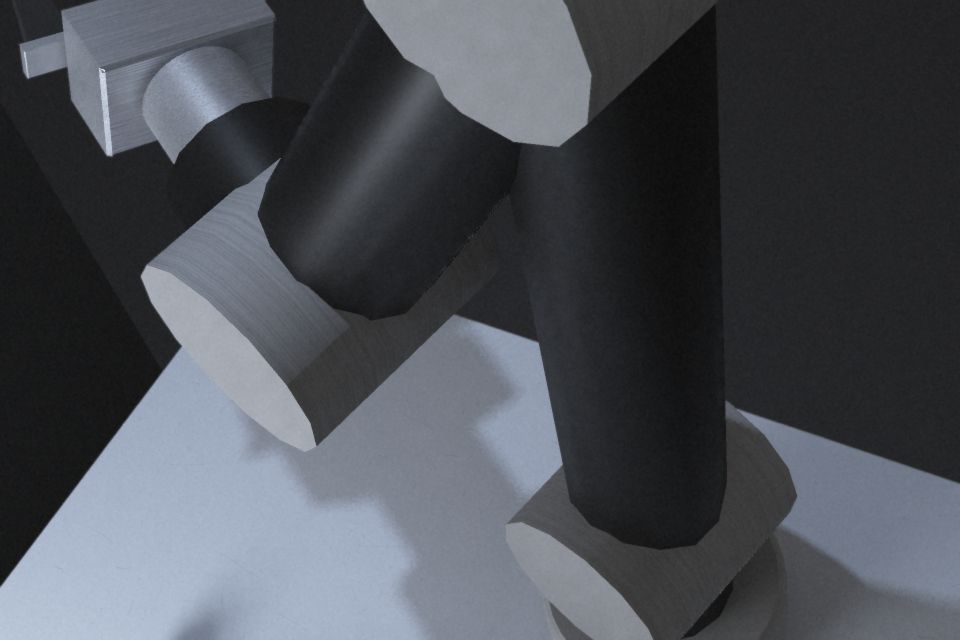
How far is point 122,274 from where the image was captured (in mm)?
2254

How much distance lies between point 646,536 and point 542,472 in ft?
0.710

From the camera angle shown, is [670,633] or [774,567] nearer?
[670,633]

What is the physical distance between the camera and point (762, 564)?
82.7 centimetres

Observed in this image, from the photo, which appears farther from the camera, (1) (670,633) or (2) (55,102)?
(2) (55,102)

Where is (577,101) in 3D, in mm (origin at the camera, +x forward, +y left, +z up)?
(432, -28, 62)

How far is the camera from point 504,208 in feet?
7.198

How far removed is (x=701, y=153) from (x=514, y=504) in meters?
0.435

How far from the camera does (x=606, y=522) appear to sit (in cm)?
71.7

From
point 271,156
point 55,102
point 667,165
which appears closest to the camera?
point 667,165

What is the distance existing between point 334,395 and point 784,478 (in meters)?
0.267

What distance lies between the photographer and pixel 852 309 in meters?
1.976

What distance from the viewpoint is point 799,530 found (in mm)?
874

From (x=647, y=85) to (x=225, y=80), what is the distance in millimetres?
260

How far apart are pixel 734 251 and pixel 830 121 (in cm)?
27.0

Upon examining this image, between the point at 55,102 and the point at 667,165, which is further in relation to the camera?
the point at 55,102

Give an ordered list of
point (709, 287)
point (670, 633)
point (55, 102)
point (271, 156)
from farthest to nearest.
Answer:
point (55, 102), point (670, 633), point (271, 156), point (709, 287)

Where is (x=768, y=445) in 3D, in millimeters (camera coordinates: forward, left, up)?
(757, -143, -62)

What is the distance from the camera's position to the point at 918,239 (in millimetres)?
2024

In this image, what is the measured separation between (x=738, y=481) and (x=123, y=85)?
34.7 cm

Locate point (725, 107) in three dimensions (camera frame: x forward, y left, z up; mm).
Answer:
(2234, -360, 311)

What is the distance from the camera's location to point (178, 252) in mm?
607

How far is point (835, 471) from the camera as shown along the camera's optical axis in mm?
893
